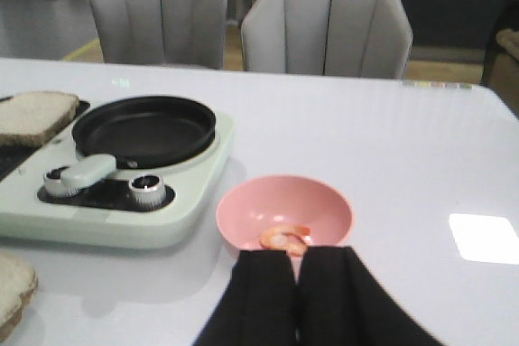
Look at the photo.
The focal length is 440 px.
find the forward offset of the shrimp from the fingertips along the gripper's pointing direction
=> about 0.297 m
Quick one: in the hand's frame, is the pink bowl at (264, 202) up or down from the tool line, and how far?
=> down 0.134 m
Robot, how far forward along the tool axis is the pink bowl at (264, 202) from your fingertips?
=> about 0.322 m
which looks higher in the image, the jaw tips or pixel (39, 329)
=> the jaw tips
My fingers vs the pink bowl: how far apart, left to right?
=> left 0.029 m
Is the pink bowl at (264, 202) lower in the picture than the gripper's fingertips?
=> no
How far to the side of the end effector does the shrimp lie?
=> left 0.004 m
